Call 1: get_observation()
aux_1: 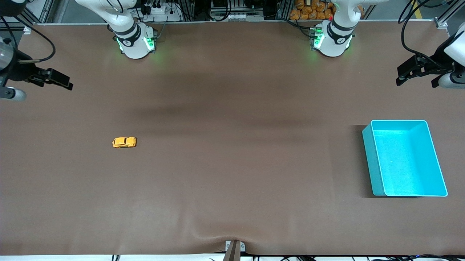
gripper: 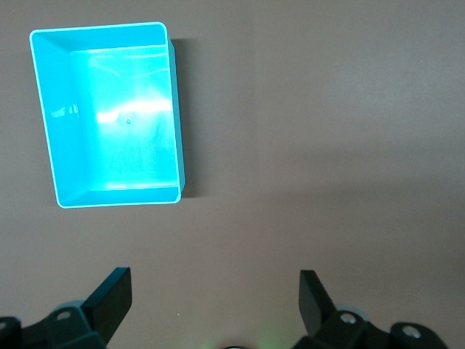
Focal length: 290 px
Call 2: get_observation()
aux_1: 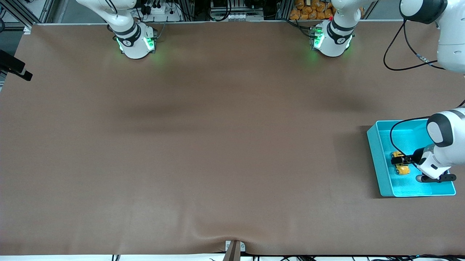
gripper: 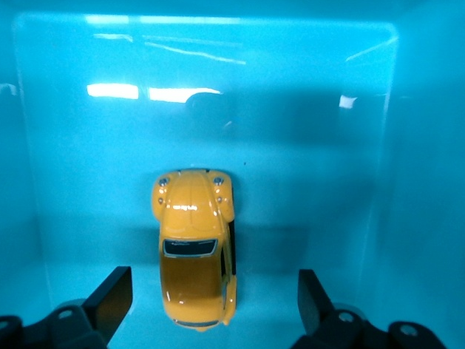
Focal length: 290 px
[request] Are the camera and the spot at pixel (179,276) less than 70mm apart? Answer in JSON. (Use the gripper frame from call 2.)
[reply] {"result": false}
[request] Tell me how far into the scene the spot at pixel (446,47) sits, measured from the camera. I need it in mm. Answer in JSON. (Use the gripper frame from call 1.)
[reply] {"result_mm": 582}
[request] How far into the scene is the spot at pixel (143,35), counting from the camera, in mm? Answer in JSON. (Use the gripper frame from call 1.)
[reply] {"result_mm": 542}
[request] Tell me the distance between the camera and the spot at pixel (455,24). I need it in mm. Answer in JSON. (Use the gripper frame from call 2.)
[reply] {"result_mm": 134}
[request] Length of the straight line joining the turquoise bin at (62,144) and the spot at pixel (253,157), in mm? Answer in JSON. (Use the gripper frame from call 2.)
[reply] {"result_mm": 121}
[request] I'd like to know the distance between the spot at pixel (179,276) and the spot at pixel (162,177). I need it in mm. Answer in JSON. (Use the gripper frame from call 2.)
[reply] {"result_mm": 59}
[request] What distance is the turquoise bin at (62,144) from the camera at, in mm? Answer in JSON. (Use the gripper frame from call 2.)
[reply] {"result_mm": 181}
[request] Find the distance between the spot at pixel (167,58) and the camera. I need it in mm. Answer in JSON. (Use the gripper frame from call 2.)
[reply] {"result_mm": 168}
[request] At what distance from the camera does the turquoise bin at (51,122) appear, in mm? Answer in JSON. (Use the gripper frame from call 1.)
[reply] {"result_mm": 544}
